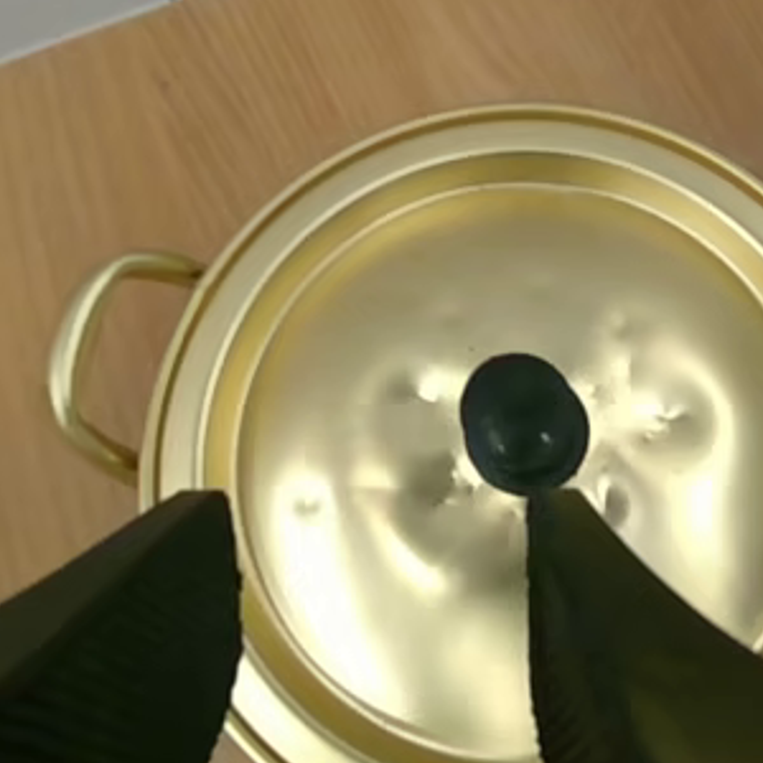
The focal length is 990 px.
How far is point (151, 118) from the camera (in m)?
0.346
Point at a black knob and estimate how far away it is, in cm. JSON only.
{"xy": [527, 428], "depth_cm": 19.5}
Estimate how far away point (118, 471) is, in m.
0.226
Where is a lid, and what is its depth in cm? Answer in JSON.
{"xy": [504, 306], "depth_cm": 23.3}
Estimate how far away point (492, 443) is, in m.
0.195
